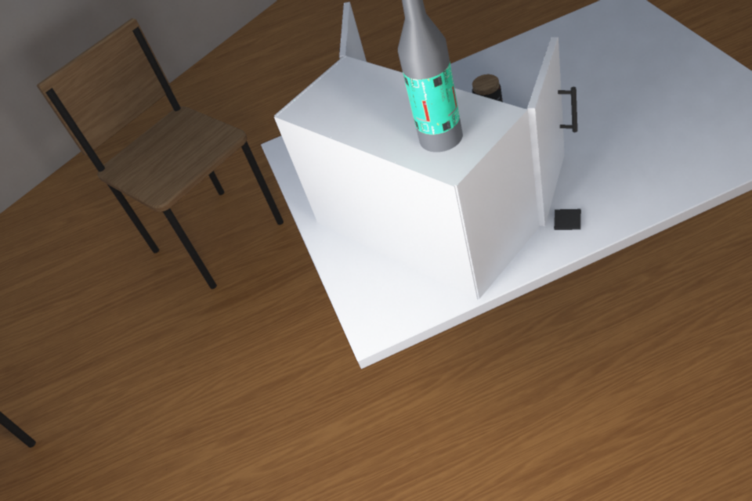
depth check: the spot at pixel [555, 149] vs the spot at pixel [578, 458], which is farther
the spot at pixel [578, 458]
How far from the tile @ [567, 219] is the spot at pixel [655, 184]? (in m)
0.20 m
Distance between the spot at pixel [578, 458] and the spot at pixel [631, 441] please
(in m)
0.16 m
what depth is the tile @ [567, 219] at
(in m)
1.48 m
What depth would a depth sensor at the camera report for the spot at pixel [295, 492]? (in m)
2.19 m
Not the pixel distance, the real one: how far is the spot at pixel [295, 492] from the spot at pixel [555, 149]? (in m)
1.30 m
What distance is the spot at pixel [631, 441] from the camera at? (in m)
2.06 m
Tell me which of the spot at pixel [585, 80] and the spot at pixel [655, 184] sits nearer to the lens.
the spot at pixel [655, 184]
